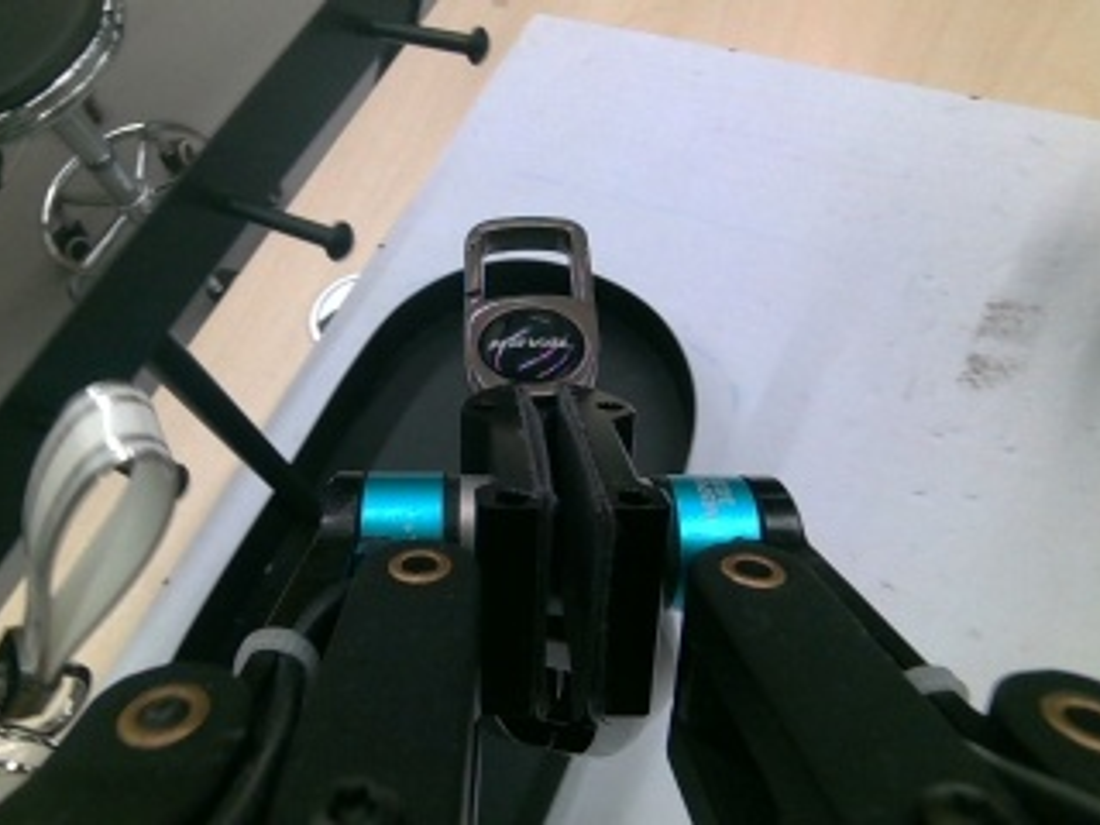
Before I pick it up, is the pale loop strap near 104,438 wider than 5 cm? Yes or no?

no

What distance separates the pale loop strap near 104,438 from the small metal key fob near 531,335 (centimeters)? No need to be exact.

8 cm

